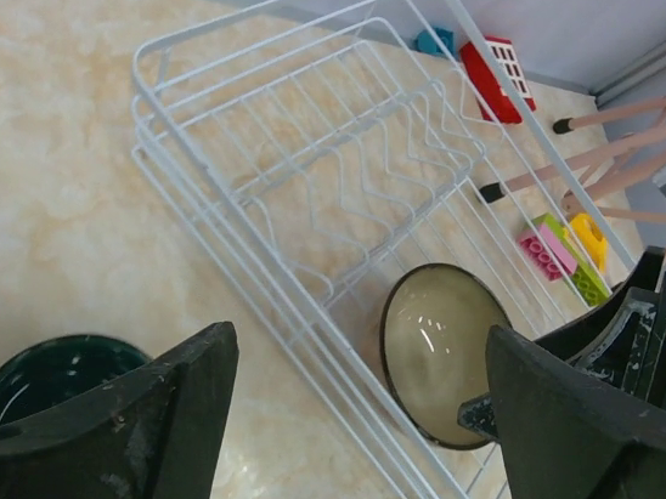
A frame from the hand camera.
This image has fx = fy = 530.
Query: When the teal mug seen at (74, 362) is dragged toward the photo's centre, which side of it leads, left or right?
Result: right
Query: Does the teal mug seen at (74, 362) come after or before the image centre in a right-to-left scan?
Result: after
